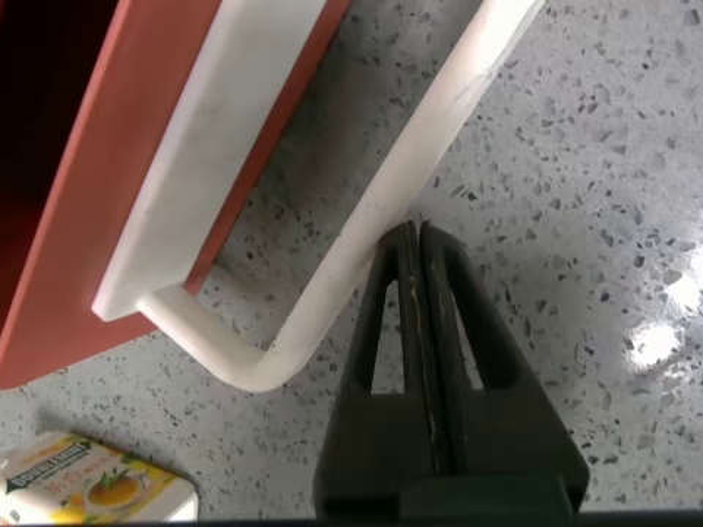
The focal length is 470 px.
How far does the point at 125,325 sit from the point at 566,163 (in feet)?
0.46

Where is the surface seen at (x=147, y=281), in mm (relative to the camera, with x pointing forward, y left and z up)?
(133, 56, -5)

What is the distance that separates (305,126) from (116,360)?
13.5 centimetres

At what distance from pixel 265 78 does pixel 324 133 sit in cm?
4.2

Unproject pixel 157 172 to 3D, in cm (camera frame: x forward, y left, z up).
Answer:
(11.1, 4.4, 2.1)

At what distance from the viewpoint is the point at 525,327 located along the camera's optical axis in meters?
0.14

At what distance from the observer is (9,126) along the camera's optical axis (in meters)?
0.17

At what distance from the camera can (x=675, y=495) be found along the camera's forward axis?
13.5 cm

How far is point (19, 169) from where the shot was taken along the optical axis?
0.17m

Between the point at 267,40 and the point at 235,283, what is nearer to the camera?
the point at 267,40

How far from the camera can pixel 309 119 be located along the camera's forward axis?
160 millimetres

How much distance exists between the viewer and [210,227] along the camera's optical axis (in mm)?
142

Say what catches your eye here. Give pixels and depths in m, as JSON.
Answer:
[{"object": "small white carton", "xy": [79, 483], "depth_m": 0.195}, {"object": "drawer", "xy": [79, 256], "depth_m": 0.111}]

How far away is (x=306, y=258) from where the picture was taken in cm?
16.9

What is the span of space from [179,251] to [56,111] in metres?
0.08

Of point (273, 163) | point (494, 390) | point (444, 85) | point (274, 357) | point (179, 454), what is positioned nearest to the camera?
point (494, 390)

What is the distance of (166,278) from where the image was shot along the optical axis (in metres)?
0.14

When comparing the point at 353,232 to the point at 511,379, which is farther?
the point at 353,232
